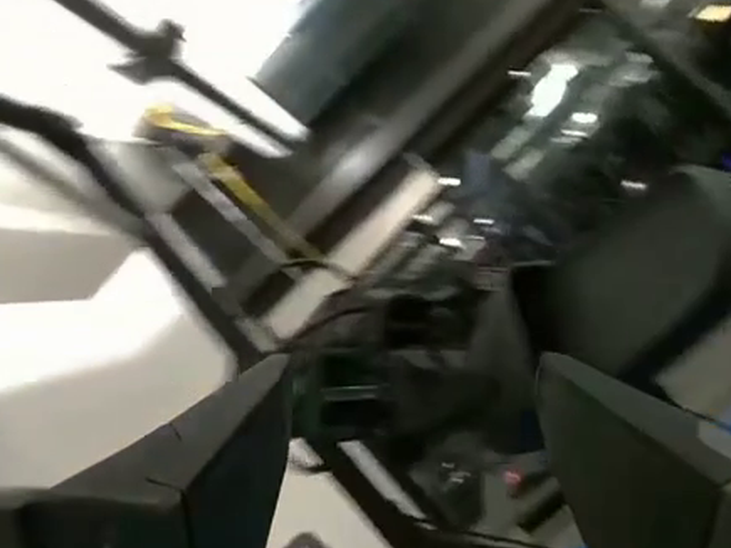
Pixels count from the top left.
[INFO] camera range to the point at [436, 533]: 71.2 centimeters.
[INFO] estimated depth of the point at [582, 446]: 8.6 centimeters.
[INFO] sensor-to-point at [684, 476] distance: 6.3 centimeters.
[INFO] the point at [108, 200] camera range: 81.3 centimeters.
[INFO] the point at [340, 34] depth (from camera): 303.8 centimeters.
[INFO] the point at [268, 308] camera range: 371.4 centimeters.
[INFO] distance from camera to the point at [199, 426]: 7.3 centimeters.
